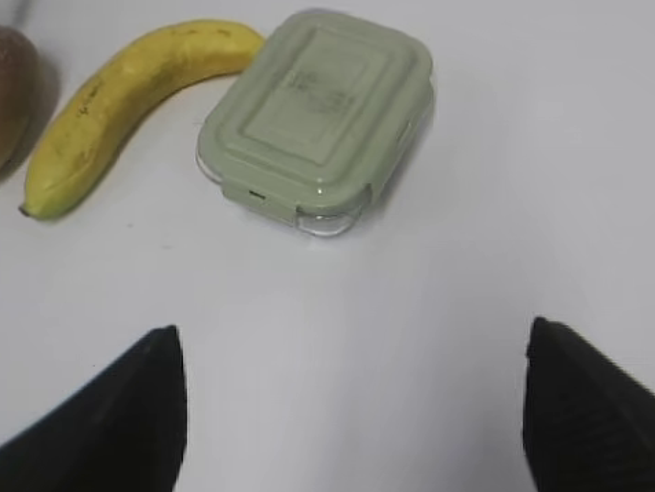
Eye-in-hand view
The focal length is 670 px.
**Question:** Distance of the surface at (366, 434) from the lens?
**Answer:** about 34.1 centimeters

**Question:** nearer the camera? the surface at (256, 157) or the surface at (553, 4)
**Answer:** the surface at (256, 157)

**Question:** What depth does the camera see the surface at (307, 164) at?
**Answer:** about 35.2 centimeters

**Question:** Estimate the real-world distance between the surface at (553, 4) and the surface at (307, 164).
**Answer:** about 26.2 centimeters

